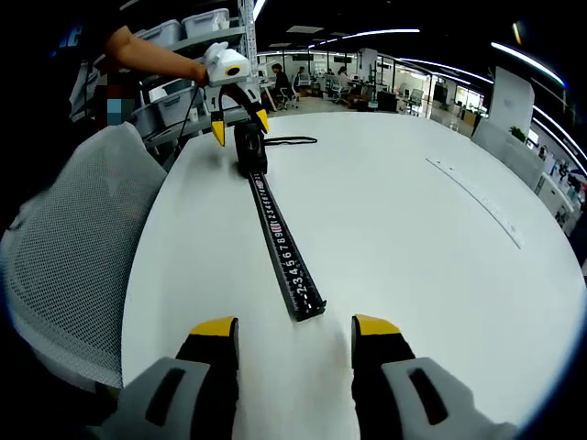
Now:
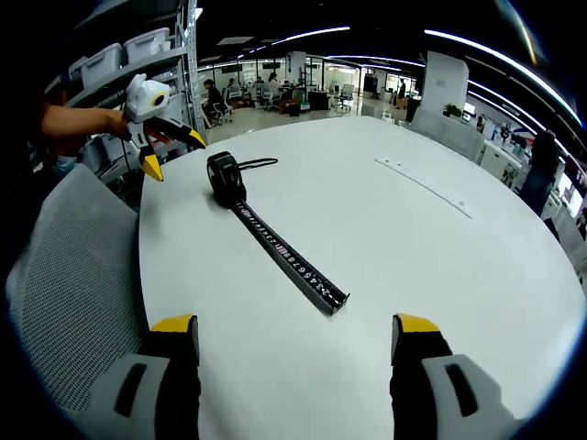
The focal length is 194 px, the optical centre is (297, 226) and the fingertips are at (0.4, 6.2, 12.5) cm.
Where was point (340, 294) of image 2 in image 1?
[317, 298]
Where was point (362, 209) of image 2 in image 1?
[393, 205]
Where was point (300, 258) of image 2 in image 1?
[291, 242]
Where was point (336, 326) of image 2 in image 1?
[300, 334]
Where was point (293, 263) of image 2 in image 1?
[280, 245]
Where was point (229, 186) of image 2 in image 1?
[250, 155]
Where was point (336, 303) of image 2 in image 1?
[308, 307]
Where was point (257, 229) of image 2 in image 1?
[261, 202]
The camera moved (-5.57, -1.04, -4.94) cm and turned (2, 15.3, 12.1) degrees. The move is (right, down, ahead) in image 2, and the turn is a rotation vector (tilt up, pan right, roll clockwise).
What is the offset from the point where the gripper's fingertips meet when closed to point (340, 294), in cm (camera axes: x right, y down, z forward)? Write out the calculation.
In image 1: (317, 298)
Lens distortion: small
Corrected for the turn = (317, 298) rotated by (-2, -15.3, -12.1) degrees = (281, 305)
Disparity in x = 281 − 340 = -59 px
Pixels from centre = 281 − 297 = -16 px
Depth = (focal length × move right − pixels from centre × move ahead) ÷ disparity = (194 × (-5.57) − (-16) × (-4.94)) ÷ (-59) = (-1080.58 − 79.04) ÷ (-59) = -1159.62 ÷ (-59) = 19.7 cm
Right of the camera ≈ 4.7 cm
Down from the camera ≈ 7.3 cm
Offset = (right, down, depth) − fingertips = (4.7, 7.3, 19.7) − (0.4, 6.2, 12.5) = (4.3, 1.1, 7.2) cm
Would the fingertips close on that exact spot? no
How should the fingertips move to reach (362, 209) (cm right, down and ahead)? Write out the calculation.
In image 1: (393, 205)
Lens distortion: too large to triangulate
Depth ≈ 31.9 cm
Right of the camera ≈ 11.2 cm
Down from the camera ≈ -3.0 cm
Offset = (right, down, depth) − fingertips = (11.2, -3.0, 31.9) − (0.4, 6.2, 12.5) = (10.8, -9.2, 19.4) cm
Would the fingertips close on that exact spot? no
